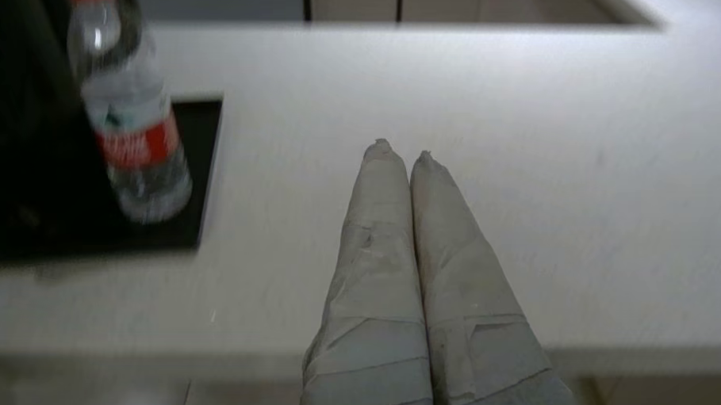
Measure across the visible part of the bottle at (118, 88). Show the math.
Actual span ≈ 5.8 cm
Endpoints: (84, 100), (160, 75)
Apparent span = √((160 − 84)² + (100 − 75)²) = 80 px
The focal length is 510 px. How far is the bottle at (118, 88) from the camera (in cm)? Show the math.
Distance from the camera = focal length × actual span ÷ apparent span = 510 × 5.8 ÷ 80 = 37.0 cm
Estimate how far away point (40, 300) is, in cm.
38.4
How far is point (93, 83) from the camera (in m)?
0.36
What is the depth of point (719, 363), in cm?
37.6
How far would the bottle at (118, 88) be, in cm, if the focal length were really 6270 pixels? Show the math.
Distance from the camera = focal length × actual span ÷ apparent span = 6270 × 5.8 ÷ 80 = 454.6 cm
